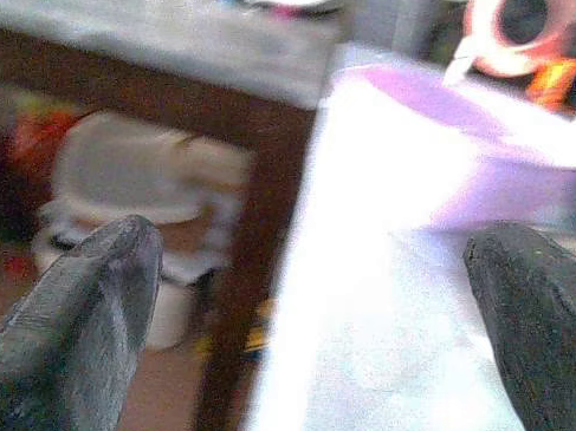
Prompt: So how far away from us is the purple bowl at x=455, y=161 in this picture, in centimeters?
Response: 23.2cm

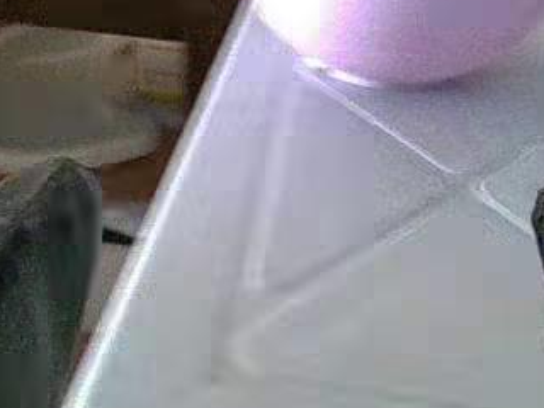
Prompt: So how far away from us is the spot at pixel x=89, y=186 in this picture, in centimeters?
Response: 9.5cm

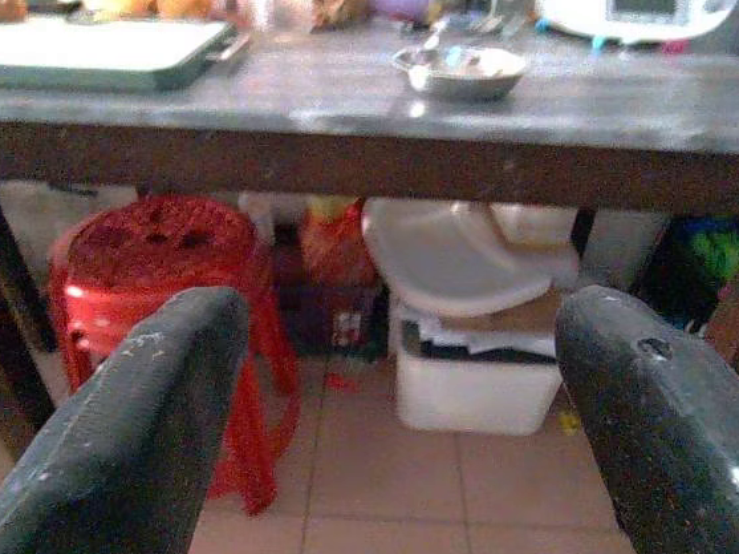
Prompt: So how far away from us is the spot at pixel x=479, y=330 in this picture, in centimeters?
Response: 92.8cm

